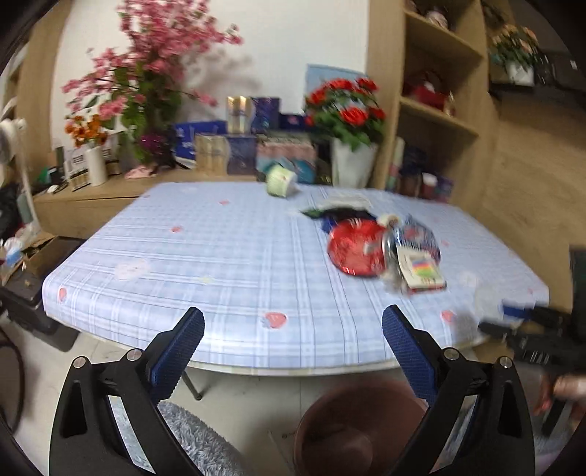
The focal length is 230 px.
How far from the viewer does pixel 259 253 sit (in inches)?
14.63

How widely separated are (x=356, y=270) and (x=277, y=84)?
3.094 ft

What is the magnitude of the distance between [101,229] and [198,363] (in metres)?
0.423

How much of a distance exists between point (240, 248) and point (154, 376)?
0.326m

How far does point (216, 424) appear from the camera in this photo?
0.467 m

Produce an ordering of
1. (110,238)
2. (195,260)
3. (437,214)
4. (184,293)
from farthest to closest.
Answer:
1. (437,214)
2. (110,238)
3. (195,260)
4. (184,293)

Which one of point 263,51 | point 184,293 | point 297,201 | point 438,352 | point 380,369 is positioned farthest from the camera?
point 263,51

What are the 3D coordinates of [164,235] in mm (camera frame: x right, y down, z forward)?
(-247, -14, 392)

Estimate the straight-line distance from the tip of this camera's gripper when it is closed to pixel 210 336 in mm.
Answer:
153

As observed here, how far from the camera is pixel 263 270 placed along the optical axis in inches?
13.17

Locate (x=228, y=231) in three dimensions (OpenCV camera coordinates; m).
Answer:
(-0.121, -0.022, 0.425)

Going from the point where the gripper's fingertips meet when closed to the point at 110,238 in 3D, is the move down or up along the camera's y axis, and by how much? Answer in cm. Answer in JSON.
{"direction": "up", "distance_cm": 4.4}

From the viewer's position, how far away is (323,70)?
2.444 feet

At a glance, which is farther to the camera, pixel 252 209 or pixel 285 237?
pixel 252 209

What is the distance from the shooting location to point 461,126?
60.0cm

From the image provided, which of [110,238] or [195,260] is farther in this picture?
[110,238]

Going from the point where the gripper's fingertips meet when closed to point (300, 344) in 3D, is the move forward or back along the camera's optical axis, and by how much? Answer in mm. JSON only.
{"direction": "forward", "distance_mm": 104}

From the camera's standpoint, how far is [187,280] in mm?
298

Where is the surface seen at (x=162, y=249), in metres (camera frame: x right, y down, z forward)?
(-0.229, 0.010, 0.355)

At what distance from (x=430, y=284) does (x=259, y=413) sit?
0.583 m

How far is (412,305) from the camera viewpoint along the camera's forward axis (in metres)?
0.287

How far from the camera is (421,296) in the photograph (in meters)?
0.304

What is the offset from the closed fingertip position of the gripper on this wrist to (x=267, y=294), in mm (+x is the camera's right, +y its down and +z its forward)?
(-32, 32, 161)

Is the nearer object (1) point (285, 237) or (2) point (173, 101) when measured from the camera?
(1) point (285, 237)

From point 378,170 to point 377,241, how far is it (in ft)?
1.736

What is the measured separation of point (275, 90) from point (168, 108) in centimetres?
53.4

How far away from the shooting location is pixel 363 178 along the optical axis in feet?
2.485
